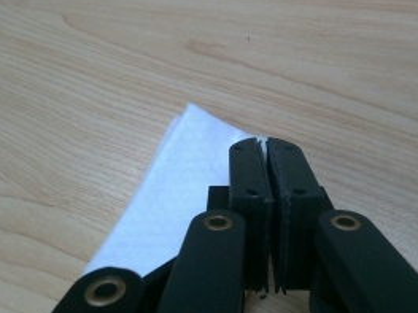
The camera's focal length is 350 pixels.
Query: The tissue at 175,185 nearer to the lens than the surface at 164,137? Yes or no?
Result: yes
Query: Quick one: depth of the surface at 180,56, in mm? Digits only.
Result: 164
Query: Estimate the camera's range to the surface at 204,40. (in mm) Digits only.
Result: 164
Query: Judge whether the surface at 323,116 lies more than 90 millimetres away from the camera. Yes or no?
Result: yes
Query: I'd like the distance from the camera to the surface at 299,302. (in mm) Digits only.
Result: 91
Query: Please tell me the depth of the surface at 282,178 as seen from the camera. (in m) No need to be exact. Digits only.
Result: 0.08
